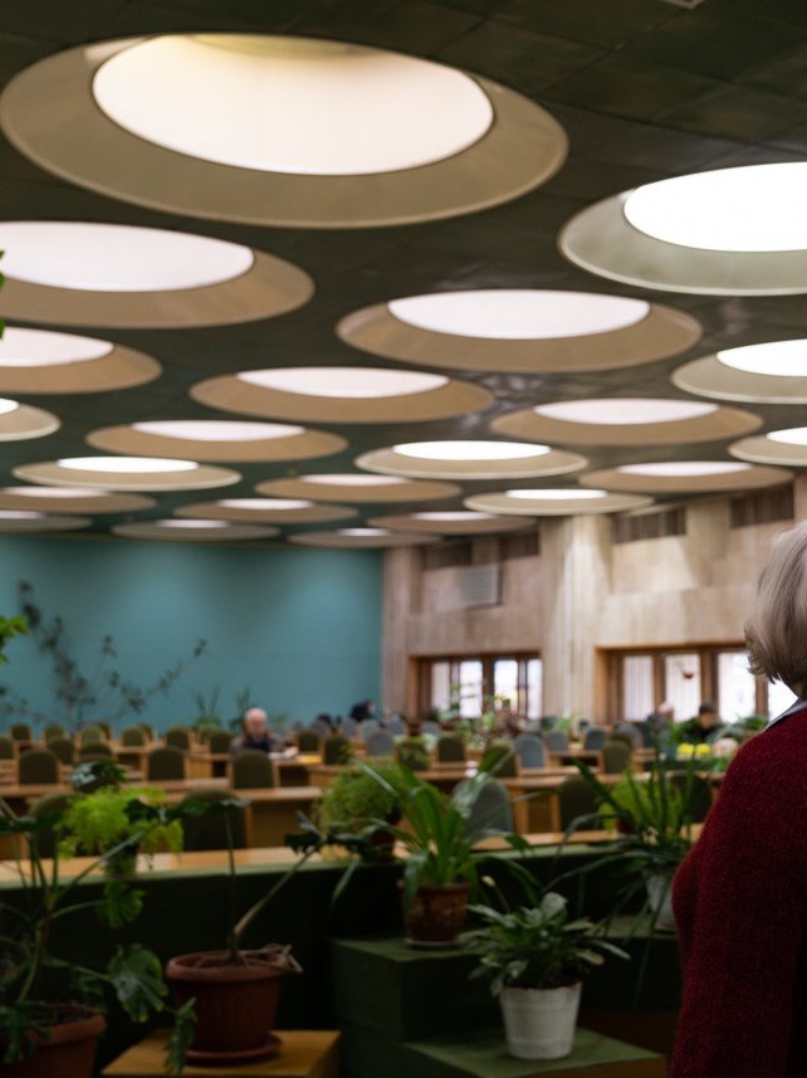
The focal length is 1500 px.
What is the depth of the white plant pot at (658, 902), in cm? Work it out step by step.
Edges: (658, 874), (662, 931)
True size ≈ 16.8 cm
Apparent size = √((662 − 658)² + (931 − 874)²) = 57 px
Depth = focal length × true size / apparent size = 1500 × 16.8 / 57 = 442.1 cm
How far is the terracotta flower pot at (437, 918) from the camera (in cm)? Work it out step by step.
Edges: (405, 914), (466, 914)
True size ≈ 17.4 cm
Apparent size = 466 − 405 = 61 px
Depth = focal length × true size / apparent size = 1500 × 17.4 / 61 = 427.9 cm
